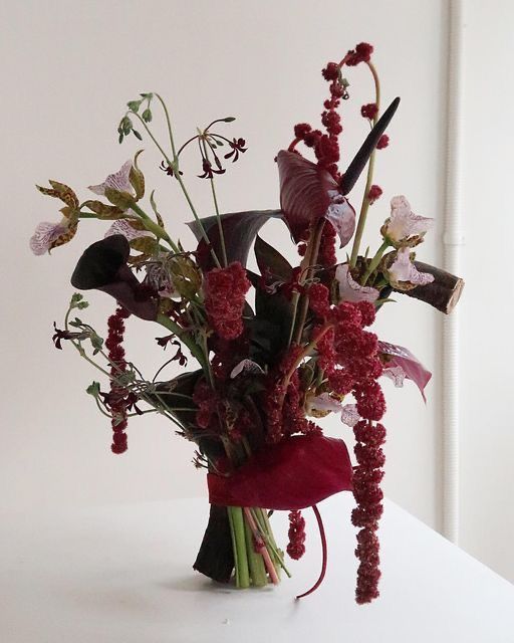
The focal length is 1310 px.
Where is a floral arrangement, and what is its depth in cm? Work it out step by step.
Pixel: (259, 333)
Opposite edges: (227, 120), (303, 594)
Apparent size = √((303 - 227)² + (594 - 120)²) = 480 px
True size ≈ 44.3 cm
Depth = focal length · true size / apparent size = 1310 · 44.3 / 480 = 120.9 cm
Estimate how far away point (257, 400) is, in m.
1.239
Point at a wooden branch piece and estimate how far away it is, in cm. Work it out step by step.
Pixel: (437, 288)
Opposite edges: (394, 288), (460, 296)
Apparent size = √((460 - 394)² + (296 - 288)²) = 66 px
True size ≈ 6.2 cm
Depth = focal length · true size / apparent size = 1310 · 6.2 / 66 = 123.1 cm
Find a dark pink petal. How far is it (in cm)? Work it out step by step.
Pixel: (286, 475)
Opposite edges: (209, 494), (349, 460)
Apparent size = √((349 - 209)² + (494 - 460)²) = 144 px
True size ≈ 13.2 cm
Depth = focal length · true size / apparent size = 1310 · 13.2 / 144 = 120.1 cm
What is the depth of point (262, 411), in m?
1.239
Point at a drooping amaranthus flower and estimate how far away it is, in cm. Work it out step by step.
Pixel: (367, 505)
Opposite edges: (367, 602), (369, 421)
Apparent size = √((369 - 367)² + (602 - 421)²) = 181 px
True size ≈ 14.6 cm
Depth = focal length · true size / apparent size = 1310 · 14.6 / 181 = 105.7 cm
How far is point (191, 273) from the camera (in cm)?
120.0
